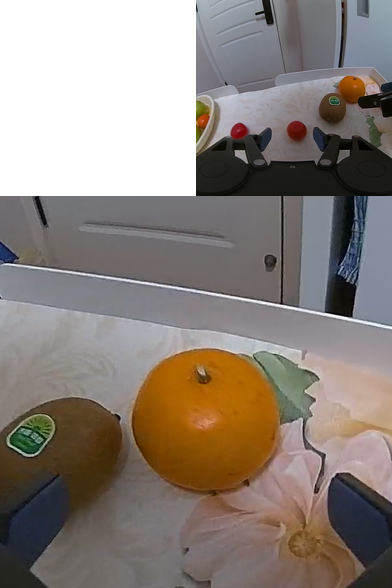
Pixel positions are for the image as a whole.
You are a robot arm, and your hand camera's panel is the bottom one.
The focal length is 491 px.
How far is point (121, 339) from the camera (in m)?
0.27
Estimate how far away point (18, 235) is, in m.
1.47
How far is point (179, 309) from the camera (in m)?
0.25
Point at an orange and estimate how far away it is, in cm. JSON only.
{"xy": [206, 417], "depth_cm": 18.3}
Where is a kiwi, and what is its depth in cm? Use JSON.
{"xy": [54, 452], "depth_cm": 18.8}
